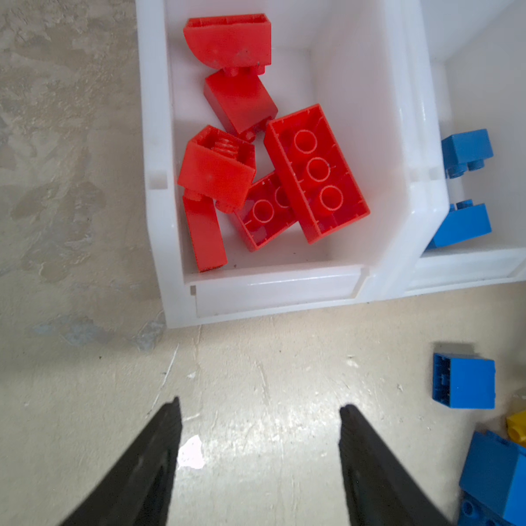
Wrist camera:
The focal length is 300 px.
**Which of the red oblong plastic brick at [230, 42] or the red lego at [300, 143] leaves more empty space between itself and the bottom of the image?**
the red oblong plastic brick

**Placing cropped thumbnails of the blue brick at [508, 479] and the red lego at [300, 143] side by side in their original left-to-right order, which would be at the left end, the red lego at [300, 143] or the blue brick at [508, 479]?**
the red lego

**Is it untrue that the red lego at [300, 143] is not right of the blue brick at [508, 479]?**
no

